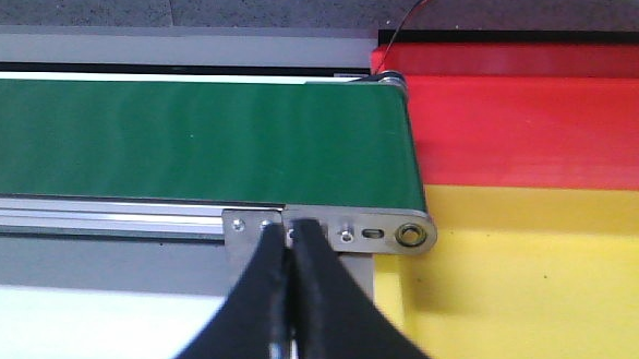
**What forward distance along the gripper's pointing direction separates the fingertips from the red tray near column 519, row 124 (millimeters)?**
353

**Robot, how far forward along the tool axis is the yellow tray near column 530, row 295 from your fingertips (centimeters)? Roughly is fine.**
16

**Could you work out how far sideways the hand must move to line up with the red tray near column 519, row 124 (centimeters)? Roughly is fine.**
20 right

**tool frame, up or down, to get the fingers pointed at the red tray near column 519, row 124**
down

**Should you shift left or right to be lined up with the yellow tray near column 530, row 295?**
right

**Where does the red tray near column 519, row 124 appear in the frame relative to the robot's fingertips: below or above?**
above

